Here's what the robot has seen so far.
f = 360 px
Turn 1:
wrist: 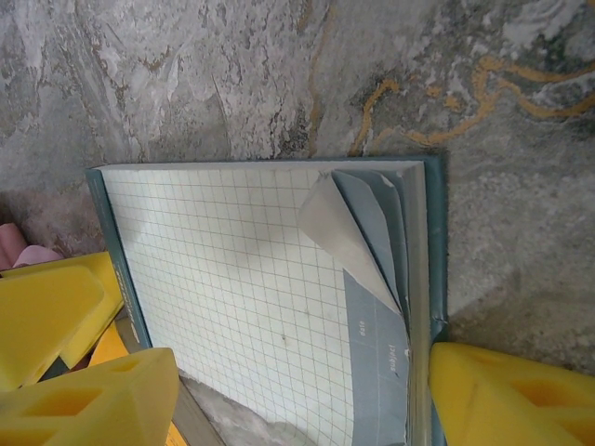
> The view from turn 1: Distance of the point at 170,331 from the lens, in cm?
16.7
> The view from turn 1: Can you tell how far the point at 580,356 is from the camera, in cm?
7.4
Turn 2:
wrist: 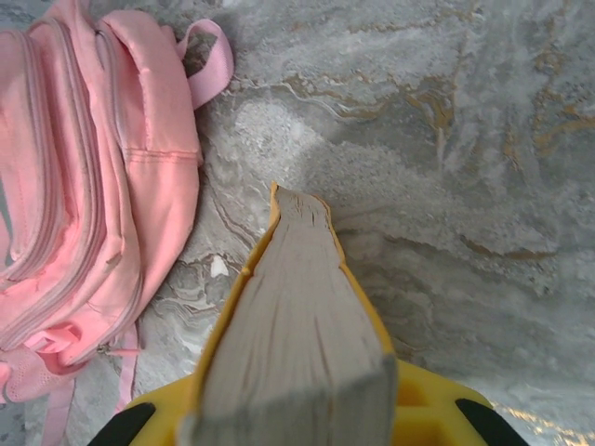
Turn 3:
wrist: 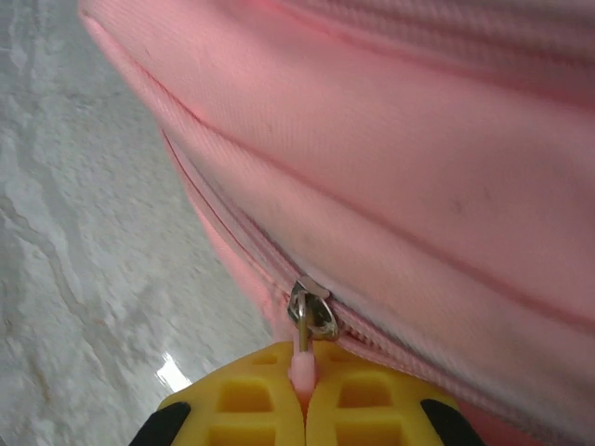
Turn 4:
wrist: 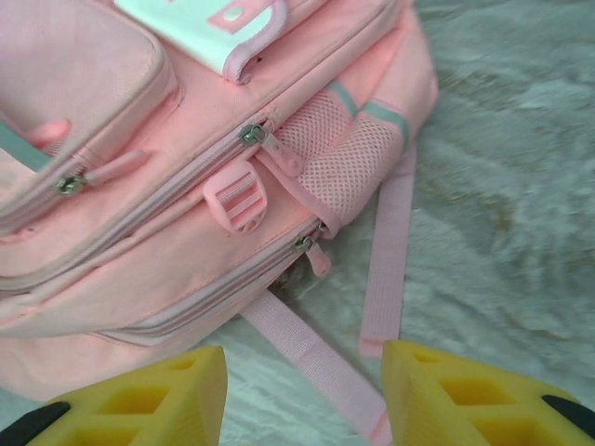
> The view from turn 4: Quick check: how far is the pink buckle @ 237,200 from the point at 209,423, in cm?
13.7
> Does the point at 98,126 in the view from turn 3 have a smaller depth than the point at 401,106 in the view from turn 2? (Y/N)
N
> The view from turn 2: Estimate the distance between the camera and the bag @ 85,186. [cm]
26.0
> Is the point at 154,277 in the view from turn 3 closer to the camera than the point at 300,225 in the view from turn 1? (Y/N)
N
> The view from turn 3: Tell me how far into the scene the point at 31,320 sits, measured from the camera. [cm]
20.3
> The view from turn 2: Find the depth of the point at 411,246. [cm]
19.7
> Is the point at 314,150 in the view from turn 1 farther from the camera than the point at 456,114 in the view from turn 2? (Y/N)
N
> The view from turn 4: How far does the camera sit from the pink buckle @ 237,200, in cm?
20.3
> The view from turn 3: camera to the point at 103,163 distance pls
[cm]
22.7
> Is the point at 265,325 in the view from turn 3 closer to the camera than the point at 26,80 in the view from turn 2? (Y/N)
Y
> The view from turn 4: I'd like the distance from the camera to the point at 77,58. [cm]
21.1
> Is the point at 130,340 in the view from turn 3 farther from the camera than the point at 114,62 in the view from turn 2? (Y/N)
N
